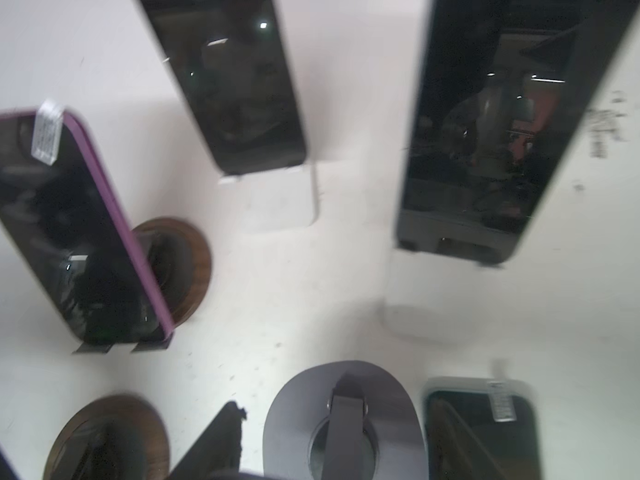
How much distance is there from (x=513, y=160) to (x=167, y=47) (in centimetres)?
19.5

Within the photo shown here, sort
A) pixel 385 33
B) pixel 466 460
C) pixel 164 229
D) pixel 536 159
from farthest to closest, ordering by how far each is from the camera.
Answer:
1. pixel 385 33
2. pixel 164 229
3. pixel 536 159
4. pixel 466 460

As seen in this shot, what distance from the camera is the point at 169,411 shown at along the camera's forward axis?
241mm

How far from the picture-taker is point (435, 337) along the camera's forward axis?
0.723 feet

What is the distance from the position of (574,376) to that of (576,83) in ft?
0.601

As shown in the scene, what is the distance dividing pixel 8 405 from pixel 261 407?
21.1cm

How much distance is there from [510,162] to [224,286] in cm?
21.9

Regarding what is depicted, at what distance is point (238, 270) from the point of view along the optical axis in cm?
26.4

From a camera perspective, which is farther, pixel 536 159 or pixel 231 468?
pixel 536 159

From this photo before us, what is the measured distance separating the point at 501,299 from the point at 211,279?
229 mm

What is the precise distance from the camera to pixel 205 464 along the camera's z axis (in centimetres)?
7.0

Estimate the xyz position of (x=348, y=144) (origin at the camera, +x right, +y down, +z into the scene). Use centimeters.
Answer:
(2.7, -8.1, 28.2)

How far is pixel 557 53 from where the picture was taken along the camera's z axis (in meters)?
0.110

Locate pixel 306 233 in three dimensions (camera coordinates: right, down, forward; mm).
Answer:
(-10, -5, 264)

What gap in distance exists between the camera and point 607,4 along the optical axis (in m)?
0.098

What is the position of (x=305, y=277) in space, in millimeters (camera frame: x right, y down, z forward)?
(-11, 29, 253)

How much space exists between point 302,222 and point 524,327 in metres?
0.183

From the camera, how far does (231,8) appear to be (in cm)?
16.9

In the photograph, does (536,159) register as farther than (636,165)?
No

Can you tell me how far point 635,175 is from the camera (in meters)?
0.232

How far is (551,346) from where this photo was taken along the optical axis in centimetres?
20.9

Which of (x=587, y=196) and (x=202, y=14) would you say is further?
(x=587, y=196)

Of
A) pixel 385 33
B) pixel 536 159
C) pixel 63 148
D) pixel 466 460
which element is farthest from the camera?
pixel 385 33
